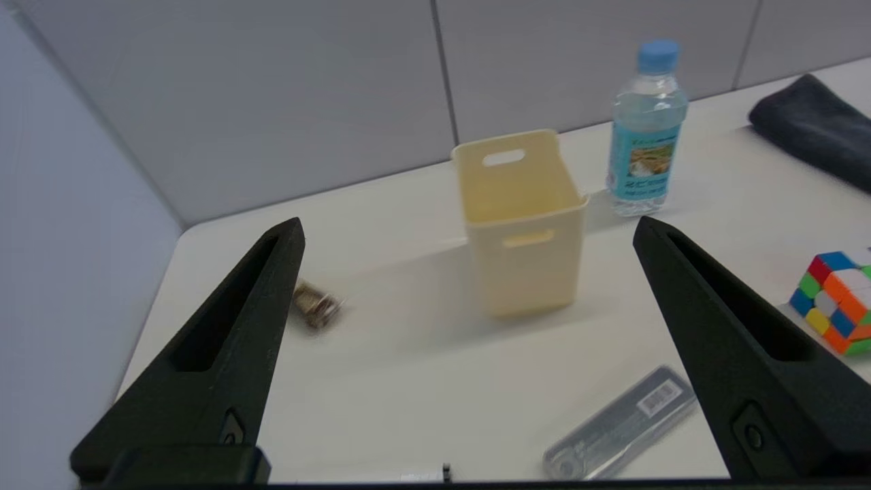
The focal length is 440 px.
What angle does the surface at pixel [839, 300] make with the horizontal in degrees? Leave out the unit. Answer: 89
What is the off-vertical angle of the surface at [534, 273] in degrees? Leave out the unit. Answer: 2
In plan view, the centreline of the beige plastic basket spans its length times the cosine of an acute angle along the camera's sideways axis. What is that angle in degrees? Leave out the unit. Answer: 86
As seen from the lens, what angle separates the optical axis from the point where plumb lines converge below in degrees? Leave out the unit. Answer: 47
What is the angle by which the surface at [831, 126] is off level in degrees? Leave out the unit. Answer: 13
